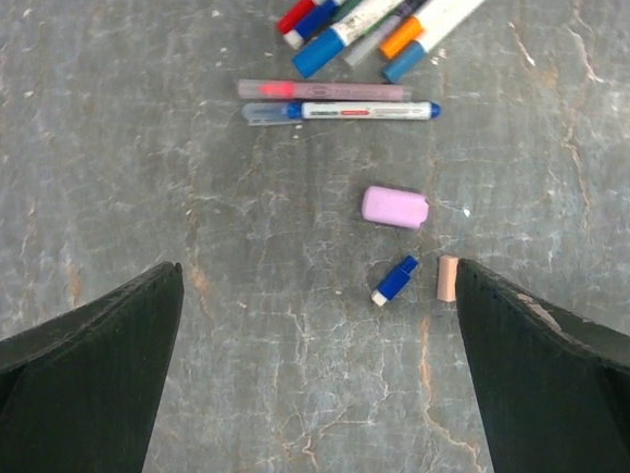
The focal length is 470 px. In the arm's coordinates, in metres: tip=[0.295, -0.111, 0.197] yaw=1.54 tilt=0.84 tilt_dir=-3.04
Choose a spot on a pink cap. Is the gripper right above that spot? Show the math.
Pink cap: at (391, 207)
Where the gripper would land: (356, 225)
Gap right in the image ≈ 0.024 m
Gap up in the image ≈ 0.014 m
Image right, in the arm's axes = (cos(yaw), sin(yaw)) = (cos(1.54), sin(1.54)) = (0.031, 1.000)
Image up, in the arm's axes = (-sin(yaw), cos(yaw)) = (-1.000, 0.031)
Move = gap right × image right + gap up × image up = 0.024 × (0.031, 1.000) + 0.014 × (-1.000, 0.031) = (-0.013, 0.024) m
Target = tip + move = (0.295, -0.111) + (-0.013, 0.024) = (0.282, -0.087) m
Length of the move = √((-0.013)² + 0.024²) = 0.027 m
Lined up (within 0.02 m)? 0.027 ≥ 0.02, so no
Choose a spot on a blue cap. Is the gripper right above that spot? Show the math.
Blue cap: at (327, 46)
Where the gripper would land: (356, 225)
Gap right in the image ≈ -0.014 m
Gap up in the image ≈ 0.112 m
Image right, in the arm's axes = (cos(yaw), sin(yaw)) = (cos(1.54), sin(1.54)) = (0.031, 1.000)
Image up, in the arm's axes = (-sin(yaw), cos(yaw)) = (-1.000, 0.031)
Move = gap right × image right + gap up × image up = -0.014 × (0.031, 1.000) + 0.112 × (-1.000, 0.031) = (-0.112, -0.011) m
Target = tip + move = (0.295, -0.111) + (-0.112, -0.011) = (0.183, -0.122) m
Length of the move = √((-0.112)² + (-0.011)²) = 0.113 m
Lined up (within 0.02 m)? 0.113 ≥ 0.02, so no
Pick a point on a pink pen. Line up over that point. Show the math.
Pink pen: at (256, 89)
Where the gripper would land: (356, 225)
Gap right in the image ≈ -0.069 m
Gap up in the image ≈ 0.095 m
Image right, in the arm's axes = (cos(yaw), sin(yaw)) = (cos(1.54), sin(1.54)) = (0.031, 1.000)
Image up, in the arm's axes = (-sin(yaw), cos(yaw)) = (-1.000, 0.031)
Move = gap right × image right + gap up × image up = -0.069 × (0.031, 1.000) + 0.095 × (-1.000, 0.031) = (-0.097, -0.066) m
Target = tip + move = (0.295, -0.111) + (-0.097, -0.066) = (0.198, -0.177) m
Length of the move = √((-0.097)² + (-0.066)²) = 0.117 m
Lined up before the move (within 0.02 m)? 0.117 ≥ 0.02, so no
